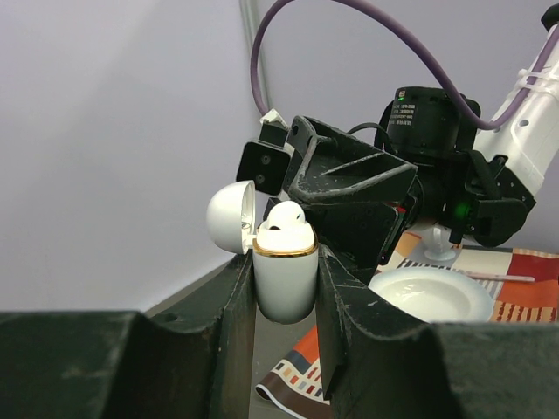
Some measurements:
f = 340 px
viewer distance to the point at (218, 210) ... 0.108 m
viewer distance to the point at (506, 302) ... 0.574 m
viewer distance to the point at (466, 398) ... 0.030 m
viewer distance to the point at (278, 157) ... 0.291 m
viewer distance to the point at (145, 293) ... 0.773 m
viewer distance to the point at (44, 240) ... 0.610 m
